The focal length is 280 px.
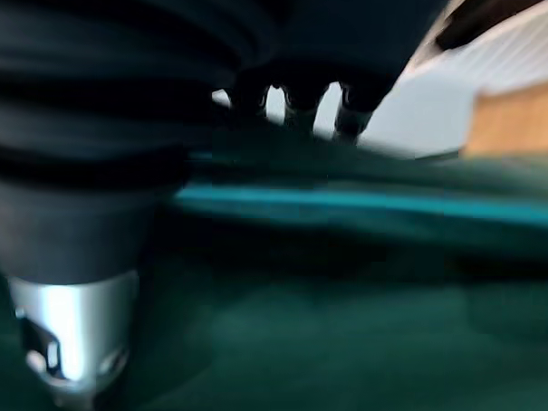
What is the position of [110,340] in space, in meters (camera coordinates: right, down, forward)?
(-0.045, 0.038, 0.075)

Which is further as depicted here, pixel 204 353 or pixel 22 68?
pixel 204 353

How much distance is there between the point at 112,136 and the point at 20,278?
0.04 metres

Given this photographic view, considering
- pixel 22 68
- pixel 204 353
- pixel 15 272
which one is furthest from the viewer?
pixel 204 353

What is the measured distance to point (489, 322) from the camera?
113mm

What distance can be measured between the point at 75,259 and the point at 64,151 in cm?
2.5

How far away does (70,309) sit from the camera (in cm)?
6.7

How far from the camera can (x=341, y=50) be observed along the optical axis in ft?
0.26

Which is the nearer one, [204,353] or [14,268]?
[14,268]

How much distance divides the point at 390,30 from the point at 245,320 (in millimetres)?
95

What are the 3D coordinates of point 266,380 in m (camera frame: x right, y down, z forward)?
(-0.002, 0.055, 0.087)

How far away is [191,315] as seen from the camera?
0.09 meters

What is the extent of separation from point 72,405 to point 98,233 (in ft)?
0.19

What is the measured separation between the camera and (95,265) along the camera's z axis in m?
0.07

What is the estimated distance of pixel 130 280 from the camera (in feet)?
0.25

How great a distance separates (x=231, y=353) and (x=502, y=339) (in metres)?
0.10

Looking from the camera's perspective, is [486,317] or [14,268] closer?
[14,268]

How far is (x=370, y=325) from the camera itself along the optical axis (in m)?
0.10

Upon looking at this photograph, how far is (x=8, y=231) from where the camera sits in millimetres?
57

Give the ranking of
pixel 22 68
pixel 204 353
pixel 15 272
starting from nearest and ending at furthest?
pixel 22 68 < pixel 15 272 < pixel 204 353

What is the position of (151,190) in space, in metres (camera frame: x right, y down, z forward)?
(-0.027, -0.003, 0.063)

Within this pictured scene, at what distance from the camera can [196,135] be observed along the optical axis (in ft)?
0.21

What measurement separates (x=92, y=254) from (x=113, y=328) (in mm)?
25
